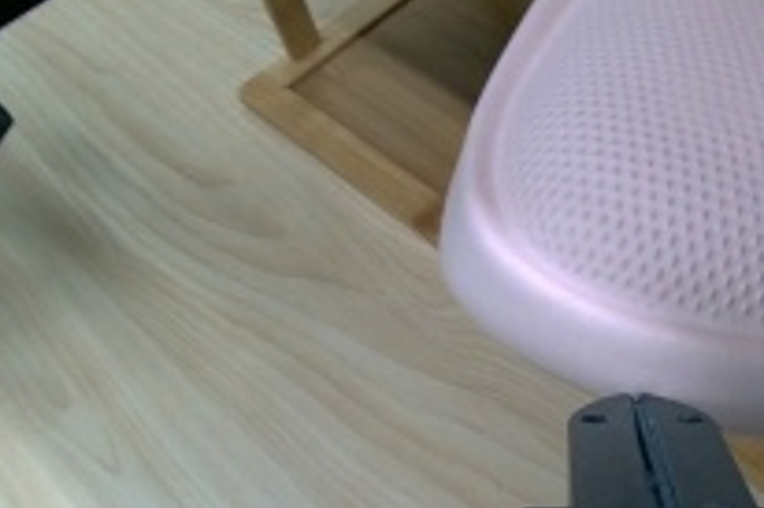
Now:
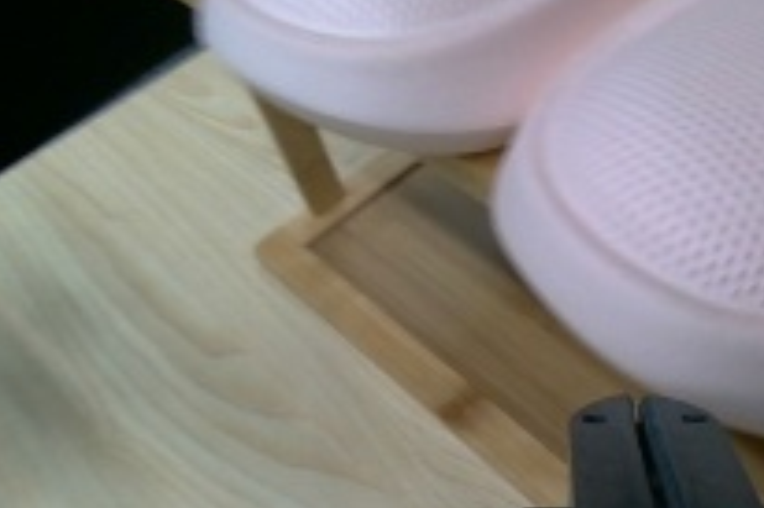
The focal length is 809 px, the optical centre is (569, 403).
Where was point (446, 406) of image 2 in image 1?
[420, 216]
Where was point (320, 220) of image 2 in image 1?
[299, 64]
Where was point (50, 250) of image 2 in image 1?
[45, 102]
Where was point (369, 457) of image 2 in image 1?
[351, 265]
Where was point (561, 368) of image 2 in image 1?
hidden
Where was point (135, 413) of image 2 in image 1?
[136, 237]
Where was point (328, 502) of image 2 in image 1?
[316, 302]
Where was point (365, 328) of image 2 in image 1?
[344, 155]
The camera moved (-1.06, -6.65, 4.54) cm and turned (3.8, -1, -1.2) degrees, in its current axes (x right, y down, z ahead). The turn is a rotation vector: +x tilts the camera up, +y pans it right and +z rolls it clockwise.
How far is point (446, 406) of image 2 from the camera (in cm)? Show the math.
In image 1: (420, 216)
Lens distortion: small
Corrected for the turn = (420, 216) rotated by (-3.8, 1, 1.2) degrees = (440, 269)
Disparity in y = 269 - 406 = -137 px
Pixels from centre = 269 - 403 = -134 px
Depth = (focal length * move down - pixels from centre * move ahead) / disparity = (809 * (-6.65) - (-134) * 4.54) / (-137) = (-5379.85 - (-608.36)) / (-137) = -4771.49 / (-137) = 34.8 cm
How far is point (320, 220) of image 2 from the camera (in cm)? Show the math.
In image 1: (299, 64)
Lens distortion: small
Corrected for the turn = (299, 64) rotated by (-3.8, 1, 1.2) degrees = (328, 122)
Disparity in y = 122 - 220 = -98 px
Pixels from centre = 122 - 403 = -281 px
Depth = (focal length * move down - pixels from centre * move ahead) / disparity = (809 * (-6.65) - (-281) * 4.54) / (-98) = (-5379.85 - (-1275.74)) / (-98) = -4104.11 / (-98) = 41.9 cm
